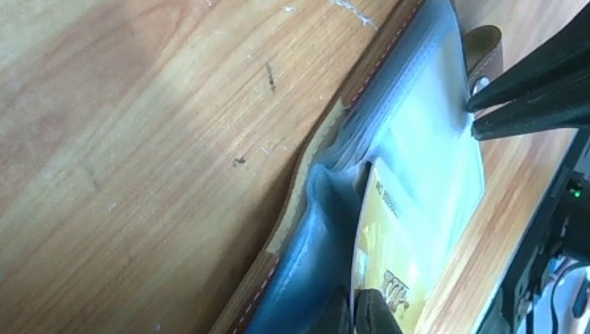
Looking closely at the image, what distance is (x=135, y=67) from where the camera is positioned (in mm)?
96

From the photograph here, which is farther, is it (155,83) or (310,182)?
(310,182)

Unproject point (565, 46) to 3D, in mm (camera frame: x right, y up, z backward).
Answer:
(70, 31, -143)

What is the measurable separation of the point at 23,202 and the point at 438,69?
11.4cm

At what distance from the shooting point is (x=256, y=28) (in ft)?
0.380

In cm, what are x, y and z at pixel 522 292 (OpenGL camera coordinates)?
(15.6, -8.6, -37.3)

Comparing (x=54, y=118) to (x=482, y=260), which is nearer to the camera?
(x=54, y=118)

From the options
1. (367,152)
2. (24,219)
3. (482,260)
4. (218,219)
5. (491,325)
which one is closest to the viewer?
(24,219)

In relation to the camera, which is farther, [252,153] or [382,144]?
[382,144]

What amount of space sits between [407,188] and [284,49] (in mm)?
58

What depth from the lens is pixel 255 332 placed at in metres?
0.122

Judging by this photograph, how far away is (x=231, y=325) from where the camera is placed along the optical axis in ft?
0.408

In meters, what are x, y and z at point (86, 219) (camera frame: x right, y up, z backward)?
(-0.033, -0.009, -0.096)

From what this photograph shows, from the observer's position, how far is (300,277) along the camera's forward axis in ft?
0.425

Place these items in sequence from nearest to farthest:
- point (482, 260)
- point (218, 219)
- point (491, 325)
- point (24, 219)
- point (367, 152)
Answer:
point (24, 219), point (218, 219), point (367, 152), point (482, 260), point (491, 325)

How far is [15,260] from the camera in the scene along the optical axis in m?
0.088

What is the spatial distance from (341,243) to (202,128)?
4.8cm

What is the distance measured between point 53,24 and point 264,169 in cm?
5.6

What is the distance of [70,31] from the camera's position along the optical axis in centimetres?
8.6

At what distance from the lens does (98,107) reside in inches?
3.66

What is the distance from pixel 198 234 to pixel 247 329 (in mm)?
24

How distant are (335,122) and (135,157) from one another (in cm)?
5.7

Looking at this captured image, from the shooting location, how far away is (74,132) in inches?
3.57
